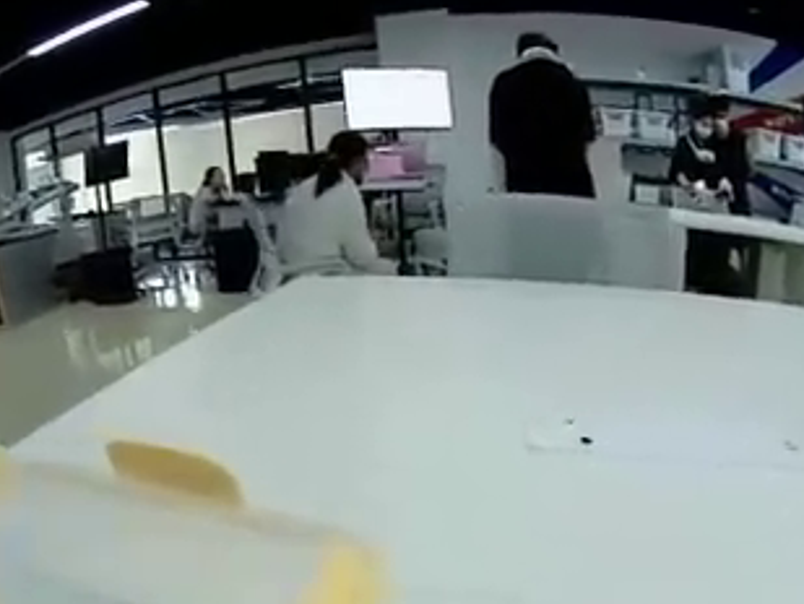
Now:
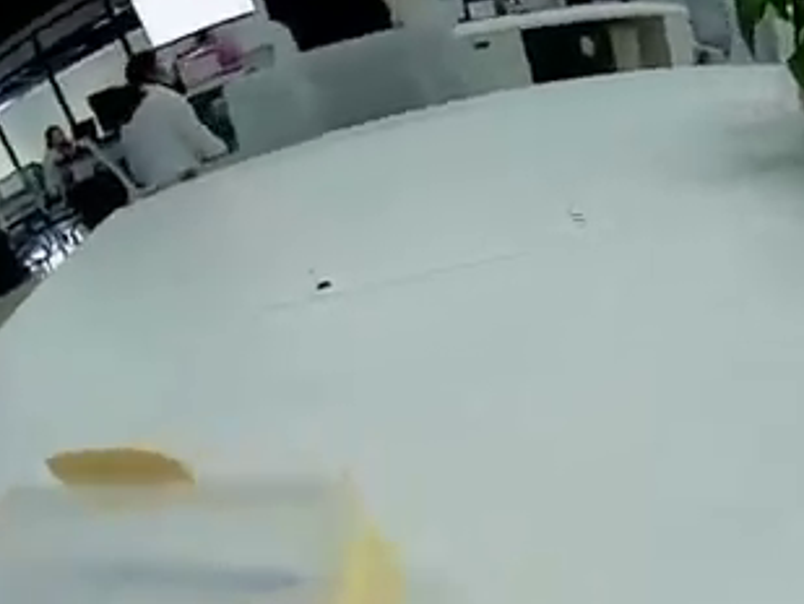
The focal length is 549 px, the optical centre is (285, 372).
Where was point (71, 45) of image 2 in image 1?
[253, 96]
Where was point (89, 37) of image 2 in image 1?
[271, 94]
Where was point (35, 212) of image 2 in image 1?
[166, 240]
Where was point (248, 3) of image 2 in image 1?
[447, 119]
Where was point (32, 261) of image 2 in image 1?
[146, 286]
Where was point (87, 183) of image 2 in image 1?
[229, 233]
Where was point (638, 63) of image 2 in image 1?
[784, 291]
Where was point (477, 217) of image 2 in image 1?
[704, 417]
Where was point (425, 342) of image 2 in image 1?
[686, 523]
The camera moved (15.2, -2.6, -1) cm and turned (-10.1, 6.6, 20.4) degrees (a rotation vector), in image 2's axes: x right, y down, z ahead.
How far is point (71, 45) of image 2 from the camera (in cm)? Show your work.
Same point in image 1: (253, 96)
Lens distortion: too large to triangulate
Estimated depth ≈ 379.3 cm
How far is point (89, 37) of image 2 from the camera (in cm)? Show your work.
Same point in image 1: (271, 94)
Lens distortion: too large to triangulate
Estimated depth ≈ 376.1 cm
